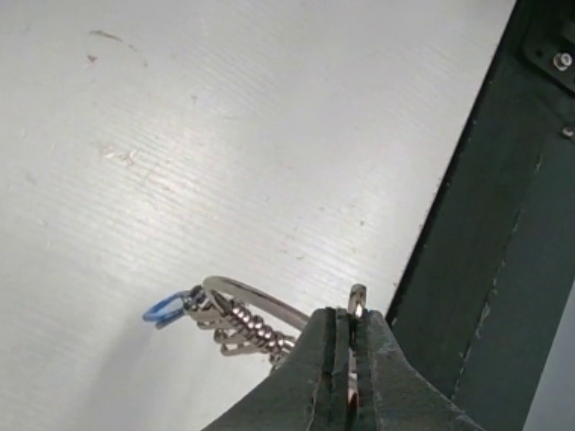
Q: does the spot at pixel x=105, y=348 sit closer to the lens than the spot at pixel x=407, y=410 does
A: nope
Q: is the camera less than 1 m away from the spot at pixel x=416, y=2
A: yep
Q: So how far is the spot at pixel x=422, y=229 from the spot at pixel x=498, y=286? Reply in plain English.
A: roughly 0.071 m
